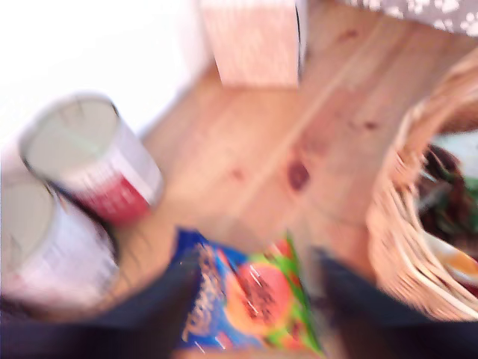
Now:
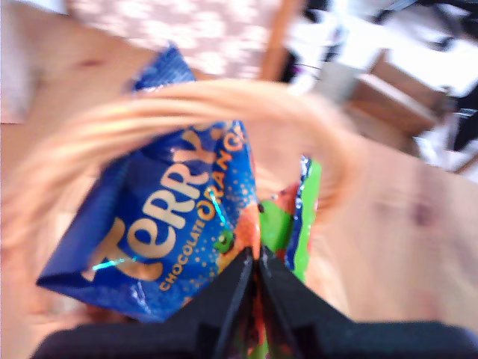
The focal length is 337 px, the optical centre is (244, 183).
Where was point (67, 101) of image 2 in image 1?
[334, 68]
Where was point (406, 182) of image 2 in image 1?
out of view
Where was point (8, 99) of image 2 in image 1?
[298, 64]
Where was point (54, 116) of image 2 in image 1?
[324, 80]
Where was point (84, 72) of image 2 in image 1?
[345, 43]
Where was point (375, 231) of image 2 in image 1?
out of view
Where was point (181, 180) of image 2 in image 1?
out of view
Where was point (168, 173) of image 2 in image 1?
out of view
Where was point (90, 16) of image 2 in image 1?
out of view
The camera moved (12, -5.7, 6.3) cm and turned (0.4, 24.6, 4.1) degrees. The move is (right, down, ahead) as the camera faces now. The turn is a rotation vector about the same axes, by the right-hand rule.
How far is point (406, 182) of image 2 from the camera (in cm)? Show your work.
Match in image 1: out of view, so can't triangulate
Estimated depth ≈ 43.9 cm
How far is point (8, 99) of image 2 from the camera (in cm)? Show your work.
Match in image 1: (298, 64)
Lens distortion: small
Without the rotation = (298, 64) rotated by (-0.4, -24.6, -4.1) degrees = (142, 65)
Shift in x = 142 - 8 = 134 px
Pixels from centre = 142 - 244 = -102 px
Depth = (focal length · move right - pixels from centre · move ahead) / shift = (337 · 12 - (-102) · 6.3) / 134 = (4044 - (-642.6)) / 134 = 4686.6 / 134 = 35.0 cm
